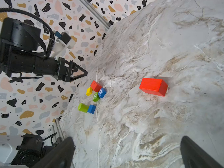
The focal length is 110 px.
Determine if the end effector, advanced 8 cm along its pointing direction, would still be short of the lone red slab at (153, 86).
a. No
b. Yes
b.
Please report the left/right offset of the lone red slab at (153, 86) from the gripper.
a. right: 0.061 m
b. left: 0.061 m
a.
